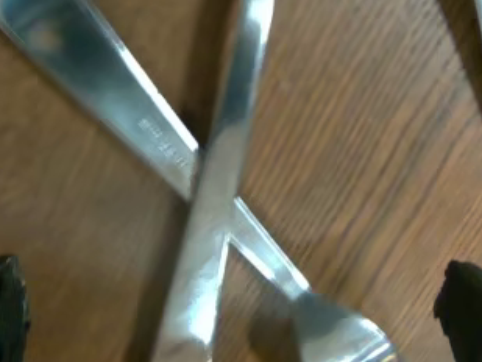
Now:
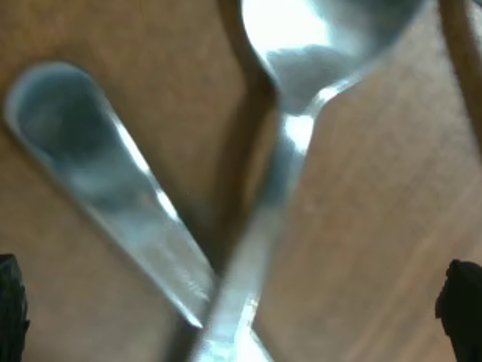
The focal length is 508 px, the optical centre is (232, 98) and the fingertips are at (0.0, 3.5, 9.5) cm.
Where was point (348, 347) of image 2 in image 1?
[335, 217]
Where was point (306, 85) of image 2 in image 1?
out of view
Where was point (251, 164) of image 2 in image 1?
[224, 46]
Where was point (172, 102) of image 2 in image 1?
out of view
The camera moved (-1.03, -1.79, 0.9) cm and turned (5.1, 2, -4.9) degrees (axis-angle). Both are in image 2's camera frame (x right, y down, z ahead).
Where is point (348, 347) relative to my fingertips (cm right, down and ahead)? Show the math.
In image 1: (335, 217)
Lens distortion: small
Corrected for the turn = (335, 217) rotated by (-5.1, -2, 4.9) degrees = (306, 273)
Parallax in y = 273 - 347 = -74 px
Pixels from centre = 273 - 98 = 175 px
Depth = (focal length · move down - pixels from centre · move ahead) / parallax = (508 · (-1.79) - 175 · 0.9) / (-74) = (-909.32 - 157.5) / (-74) = -1066.82 / (-74) = 14.4 cm
Right of the camera = (x - centre x) · depth / focal length = (348 - 232) · 14.4 / 508 = 3.3 cm
Down from the camera = (y - centre y) · depth / focal length = (347 - 98) · 14.4 / 508 = 7.1 cm
Offset = (right, down, depth) - fingertips = (3.3, 7.1, 14.4) - (0.0, 3.5, 9.5) = (3.3, 3.6, 4.9) cm
Between the fingers? no
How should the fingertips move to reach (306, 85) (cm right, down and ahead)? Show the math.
In image 1: out of view, so can't triangulate
Estimated depth ≈ 11.4 cm
Right of the camera = (x - centre x) · depth / focal length = (306 - 232) · 11.4 / 508 = 1.7 cm
Down from the camera = (y - centre y) · depth / focal length = (85 - 98) · 11.4 / 508 = -0.3 cm
Offset = (right, down, depth) - fingertips = (1.7, -0.3, 11.4) - (0.0, 3.5, 9.5) = (1.7, -3.8, 1.9) cm
Between the fingers? no
